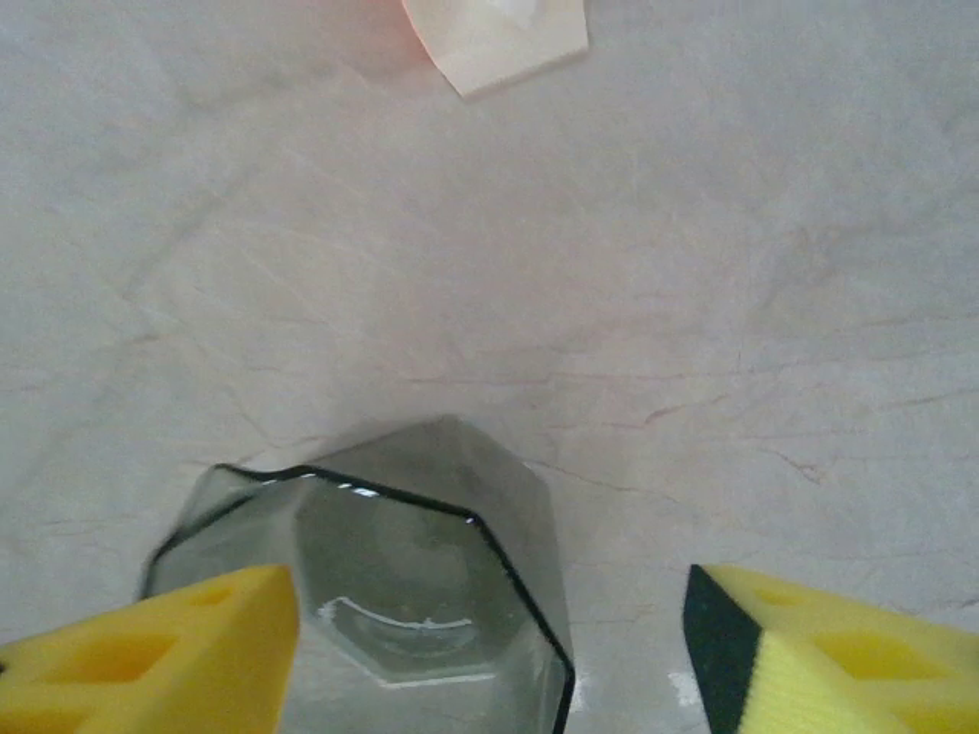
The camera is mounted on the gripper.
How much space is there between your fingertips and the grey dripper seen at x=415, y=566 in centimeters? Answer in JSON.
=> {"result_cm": 11.4}
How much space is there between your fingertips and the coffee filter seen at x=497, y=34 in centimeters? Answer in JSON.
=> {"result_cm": 18.0}
